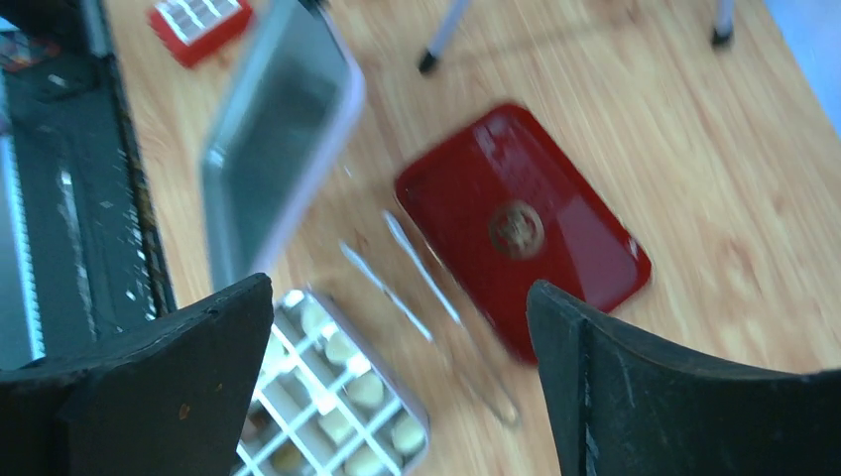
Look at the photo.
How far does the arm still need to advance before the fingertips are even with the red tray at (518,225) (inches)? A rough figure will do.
Roughly 8 in.
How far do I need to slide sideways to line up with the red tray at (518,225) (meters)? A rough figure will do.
Right 0.11 m.
